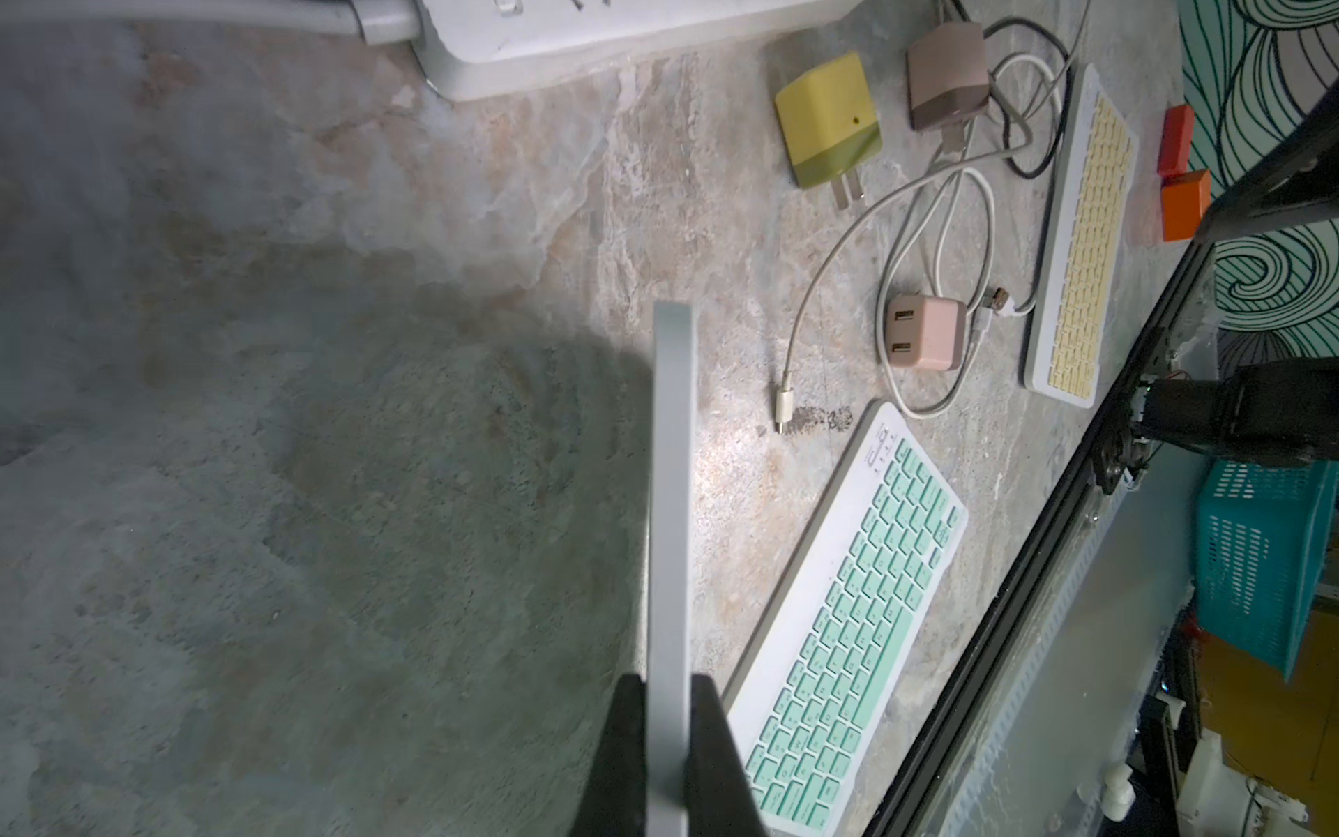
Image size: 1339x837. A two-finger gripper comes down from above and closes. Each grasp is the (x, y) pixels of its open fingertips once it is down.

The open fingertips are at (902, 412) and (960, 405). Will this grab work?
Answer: No

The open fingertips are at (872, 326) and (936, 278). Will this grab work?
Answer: No

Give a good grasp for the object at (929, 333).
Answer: [[889, 398], [943, 287]]

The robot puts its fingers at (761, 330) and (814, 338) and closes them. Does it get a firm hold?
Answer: Yes

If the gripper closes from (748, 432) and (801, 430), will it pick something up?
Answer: No

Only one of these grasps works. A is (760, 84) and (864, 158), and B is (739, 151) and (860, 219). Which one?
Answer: A

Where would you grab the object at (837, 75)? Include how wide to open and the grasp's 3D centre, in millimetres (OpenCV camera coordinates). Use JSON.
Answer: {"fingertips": [[750, 86], [869, 167]], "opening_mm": 90, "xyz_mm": [80, -142, 240]}

